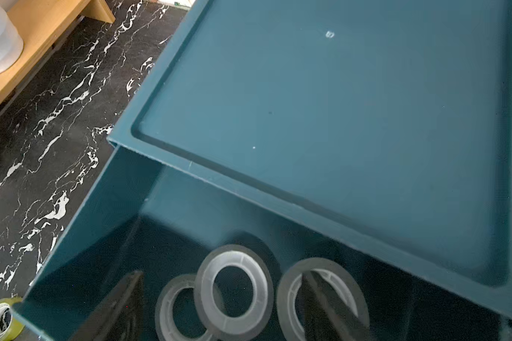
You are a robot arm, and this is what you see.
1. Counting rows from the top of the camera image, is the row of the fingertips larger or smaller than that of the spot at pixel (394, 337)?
Smaller
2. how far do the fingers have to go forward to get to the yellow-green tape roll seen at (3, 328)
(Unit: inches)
About 4.6 inches
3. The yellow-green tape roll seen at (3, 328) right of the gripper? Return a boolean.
False
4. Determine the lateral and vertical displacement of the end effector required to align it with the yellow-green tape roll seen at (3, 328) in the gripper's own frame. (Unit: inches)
10.9 inches left / 9.8 inches down
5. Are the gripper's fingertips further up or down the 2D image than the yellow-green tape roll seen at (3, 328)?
Up
